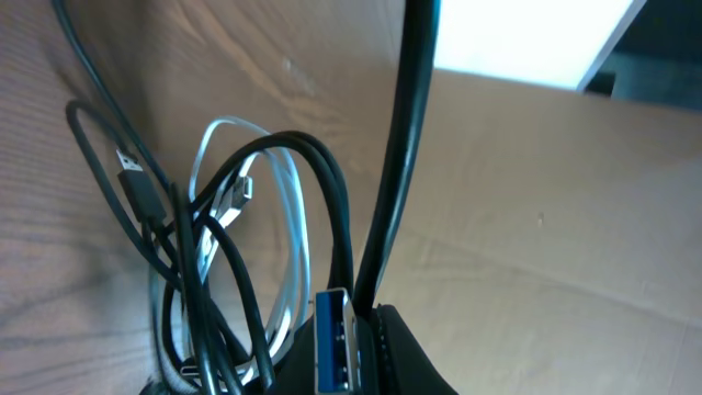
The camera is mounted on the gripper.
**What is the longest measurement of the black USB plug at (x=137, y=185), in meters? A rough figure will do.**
About 0.05 meters.

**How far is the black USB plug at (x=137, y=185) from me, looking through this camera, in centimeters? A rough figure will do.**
About 25 centimeters.

